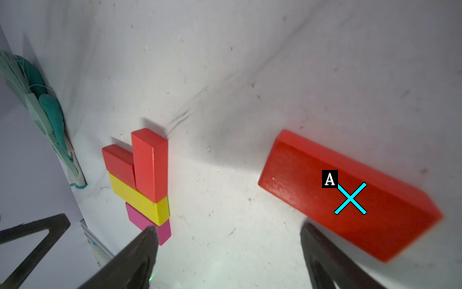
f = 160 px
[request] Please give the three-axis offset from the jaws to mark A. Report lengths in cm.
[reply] Getting the fingertips onto mark A requires moving 4.9 cm to the right, 4.0 cm up and 1.4 cm back.
